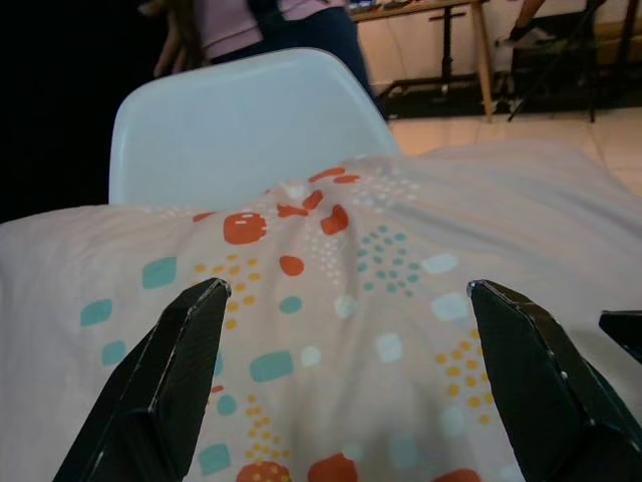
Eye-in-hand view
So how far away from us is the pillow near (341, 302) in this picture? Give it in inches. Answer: About 11.0 in from the camera.
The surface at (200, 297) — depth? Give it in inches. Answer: It's 3.7 in away.
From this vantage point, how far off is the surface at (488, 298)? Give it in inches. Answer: Looks like 4.1 in.
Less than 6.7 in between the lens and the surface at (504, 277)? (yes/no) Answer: No
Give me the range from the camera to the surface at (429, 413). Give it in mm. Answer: Somewhere near 248 mm.
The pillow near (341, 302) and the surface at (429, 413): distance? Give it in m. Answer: Straight line: 0.087 m.
